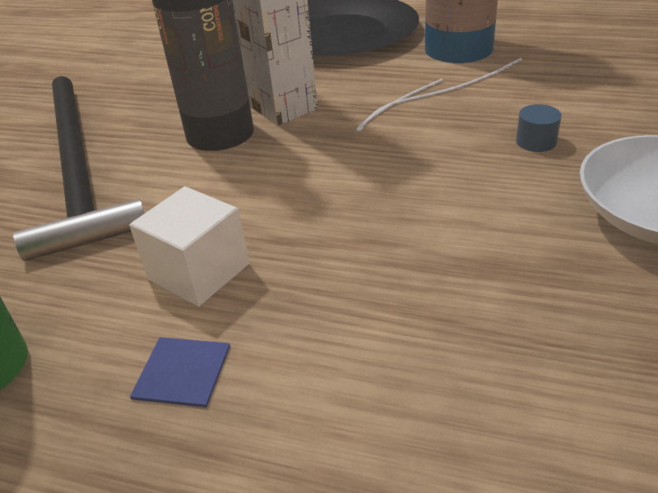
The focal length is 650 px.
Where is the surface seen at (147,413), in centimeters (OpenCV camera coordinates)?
(-12.2, 11.3, 44.2)

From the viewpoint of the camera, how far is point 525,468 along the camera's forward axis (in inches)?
15.35

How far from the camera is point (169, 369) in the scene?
466 mm

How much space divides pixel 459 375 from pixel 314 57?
55.0 centimetres

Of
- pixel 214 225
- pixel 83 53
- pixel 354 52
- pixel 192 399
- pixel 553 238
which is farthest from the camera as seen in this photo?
pixel 83 53

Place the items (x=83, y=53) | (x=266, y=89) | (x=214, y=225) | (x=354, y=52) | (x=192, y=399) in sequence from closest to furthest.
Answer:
(x=192, y=399)
(x=214, y=225)
(x=266, y=89)
(x=354, y=52)
(x=83, y=53)

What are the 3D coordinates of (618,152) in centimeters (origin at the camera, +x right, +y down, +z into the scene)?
(26.2, -8.5, 59.4)

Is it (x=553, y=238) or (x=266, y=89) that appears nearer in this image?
(x=553, y=238)

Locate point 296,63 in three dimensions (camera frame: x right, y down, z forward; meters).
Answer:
(-0.035, -0.197, 0.705)

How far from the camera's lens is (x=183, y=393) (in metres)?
0.448

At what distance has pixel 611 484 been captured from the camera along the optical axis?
1.242 feet

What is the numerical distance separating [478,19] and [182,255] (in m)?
0.503

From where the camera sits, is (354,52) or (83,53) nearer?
(354,52)

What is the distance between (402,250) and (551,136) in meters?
0.212

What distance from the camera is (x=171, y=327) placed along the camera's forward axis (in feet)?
1.648

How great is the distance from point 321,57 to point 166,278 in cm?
45.3

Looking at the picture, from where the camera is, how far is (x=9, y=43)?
98.8cm

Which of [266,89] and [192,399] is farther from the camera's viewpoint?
[266,89]

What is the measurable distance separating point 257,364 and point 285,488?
0.329 ft

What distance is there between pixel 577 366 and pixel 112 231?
15.72 inches

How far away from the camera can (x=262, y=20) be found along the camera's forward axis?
0.655m

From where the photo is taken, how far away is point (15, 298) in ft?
1.776

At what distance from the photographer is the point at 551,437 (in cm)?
40.5
